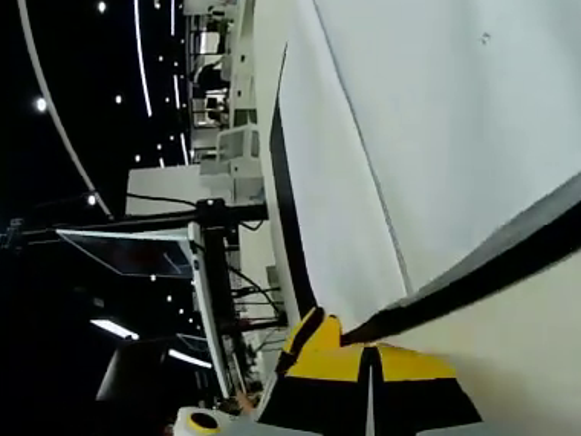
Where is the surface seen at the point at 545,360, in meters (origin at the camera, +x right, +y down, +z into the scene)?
(0.061, 0.037, 0.056)

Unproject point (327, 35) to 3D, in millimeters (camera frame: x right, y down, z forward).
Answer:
(17, -102, 161)

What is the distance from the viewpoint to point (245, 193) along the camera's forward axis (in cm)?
410.3

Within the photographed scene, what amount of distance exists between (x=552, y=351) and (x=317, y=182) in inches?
7.19

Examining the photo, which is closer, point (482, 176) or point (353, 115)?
point (482, 176)

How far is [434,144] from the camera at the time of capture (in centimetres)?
7.8

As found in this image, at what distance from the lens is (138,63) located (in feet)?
14.850

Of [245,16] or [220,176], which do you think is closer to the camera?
[245,16]

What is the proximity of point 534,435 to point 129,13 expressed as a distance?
5662 millimetres

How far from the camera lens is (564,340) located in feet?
0.166

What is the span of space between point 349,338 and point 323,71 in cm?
17.0

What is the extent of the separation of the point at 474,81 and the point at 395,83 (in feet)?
0.129

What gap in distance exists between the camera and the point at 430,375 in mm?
79

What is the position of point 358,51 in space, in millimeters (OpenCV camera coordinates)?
(26, -71, 121)

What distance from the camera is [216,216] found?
1.938 ft

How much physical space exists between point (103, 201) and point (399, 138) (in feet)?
14.542

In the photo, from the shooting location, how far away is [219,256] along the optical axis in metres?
0.554

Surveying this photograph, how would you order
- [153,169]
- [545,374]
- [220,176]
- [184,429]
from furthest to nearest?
[153,169]
[220,176]
[184,429]
[545,374]

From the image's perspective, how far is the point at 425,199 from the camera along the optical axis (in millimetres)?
87

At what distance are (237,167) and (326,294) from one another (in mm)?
3317

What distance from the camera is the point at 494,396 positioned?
0.074 meters

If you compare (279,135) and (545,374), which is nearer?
(545,374)

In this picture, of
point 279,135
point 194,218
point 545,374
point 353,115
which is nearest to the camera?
point 545,374
